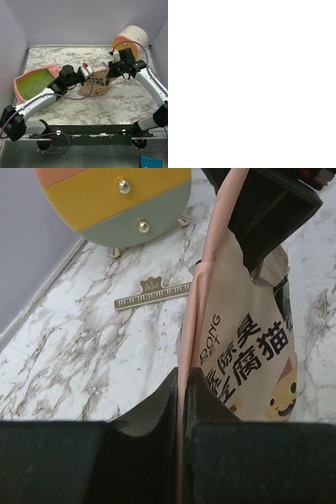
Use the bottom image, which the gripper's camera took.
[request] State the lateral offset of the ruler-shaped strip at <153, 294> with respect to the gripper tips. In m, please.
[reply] Looks like 0.070 meters left.
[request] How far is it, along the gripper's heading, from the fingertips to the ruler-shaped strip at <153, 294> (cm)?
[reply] 28.5 centimeters ahead.
